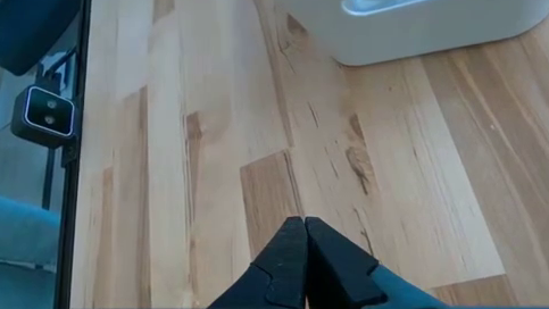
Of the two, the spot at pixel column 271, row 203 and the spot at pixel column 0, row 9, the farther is the spot at pixel column 0, row 9.
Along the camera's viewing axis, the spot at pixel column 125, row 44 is 389 mm out.
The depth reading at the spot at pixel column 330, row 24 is 193 mm.
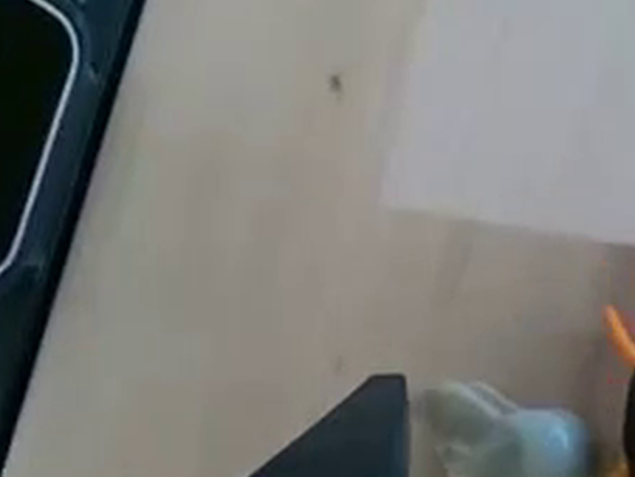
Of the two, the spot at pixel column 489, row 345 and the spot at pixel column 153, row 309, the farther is the spot at pixel column 153, row 309.
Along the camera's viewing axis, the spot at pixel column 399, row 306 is 127 mm out.
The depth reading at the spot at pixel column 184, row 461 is 136 mm.
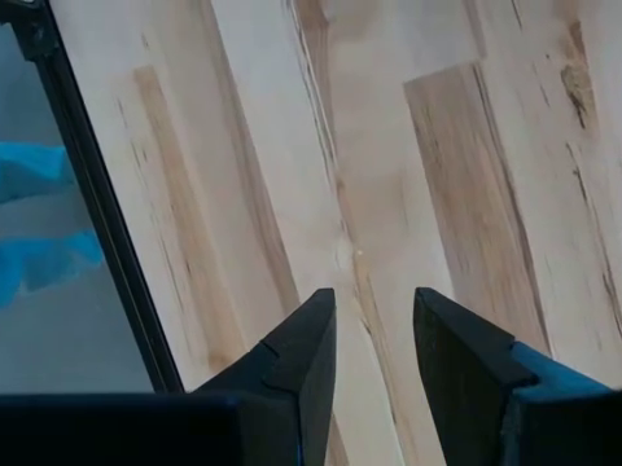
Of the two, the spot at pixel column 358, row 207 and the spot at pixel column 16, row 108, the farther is the spot at pixel column 16, row 108.
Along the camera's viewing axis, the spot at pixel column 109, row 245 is 274 mm out.
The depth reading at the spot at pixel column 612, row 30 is 190 mm.
